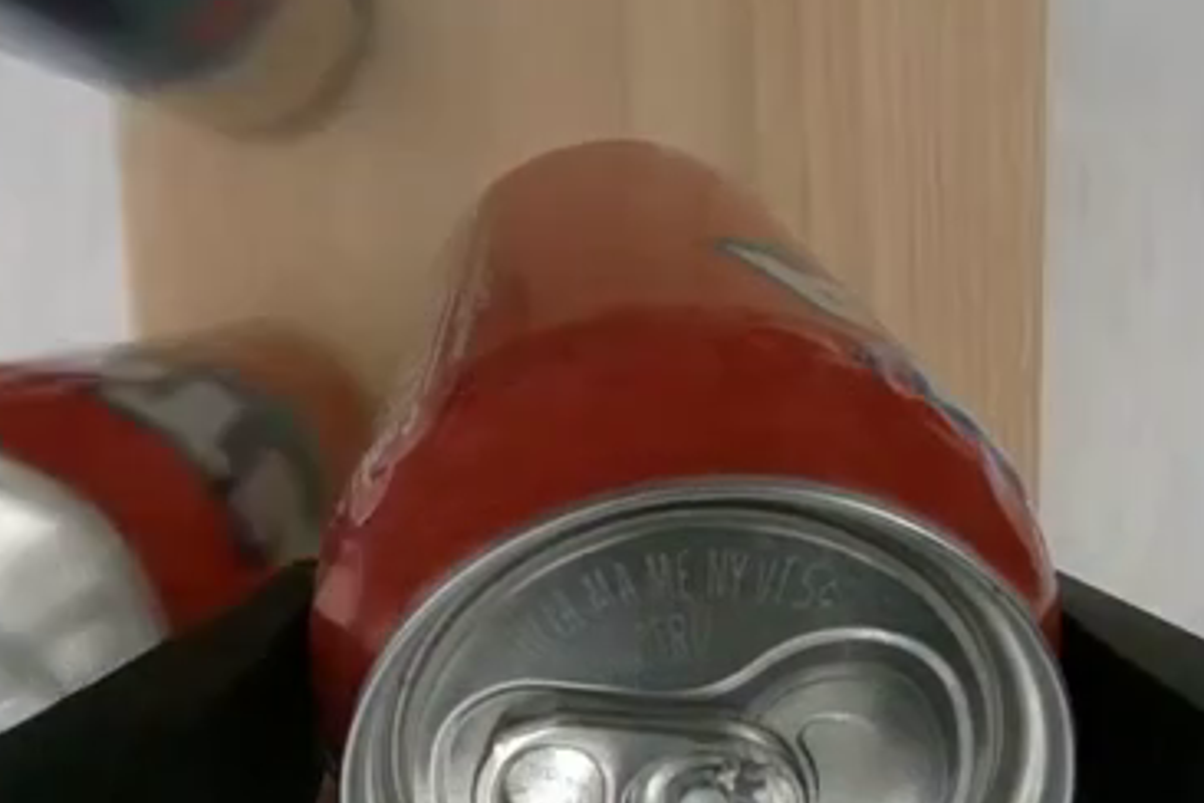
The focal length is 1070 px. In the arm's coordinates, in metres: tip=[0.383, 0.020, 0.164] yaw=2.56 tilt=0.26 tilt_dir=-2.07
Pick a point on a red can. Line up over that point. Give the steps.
Red can: at (679, 623)
Where the gripper would land: (637, 606)
Error right in the image ≈ 0.001 m
Error up in the image ≈ 0.008 m
Image right, in the arm's axes = (cos(yaw), sin(yaw)) = (cos(2.56), sin(2.56)) = (-0.836, 0.549)
Image up, in the arm's axes = (-sin(yaw), cos(yaw)) = (-0.549, -0.836)
Move = error right × image right + error up × image up = 0.001 × (-0.836, 0.549) + 0.008 × (-0.549, -0.836) = (-0.005, -0.006) m
Goal = tip + move = (0.383, 0.020) + (-0.005, -0.006) = (0.378, 0.014) m
Distance to move = √((-0.005)² + (-0.006)²) = 0.008 m
Lined up already (within 0.02 m)? 0.008 < 0.02, so yes
